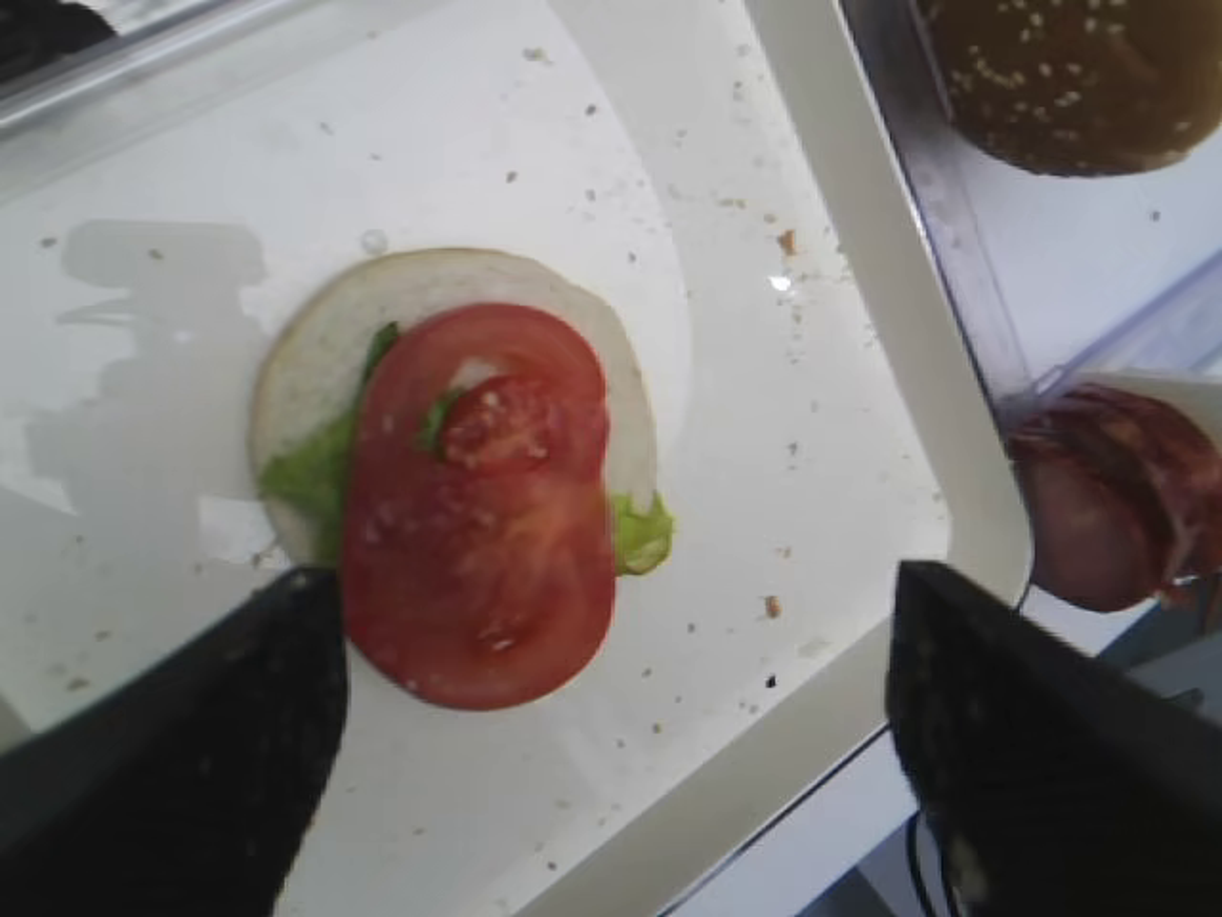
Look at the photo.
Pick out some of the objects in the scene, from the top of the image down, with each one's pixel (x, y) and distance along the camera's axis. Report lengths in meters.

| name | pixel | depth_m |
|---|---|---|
| brown burger bun | [1043, 86] | 0.220 |
| white tray | [168, 205] | 0.197 |
| white bread slice | [310, 377] | 0.203 |
| green lettuce leaf | [312, 478] | 0.203 |
| green lettuce leaf | [642, 539] | 0.239 |
| red tomato slice | [478, 566] | 0.204 |

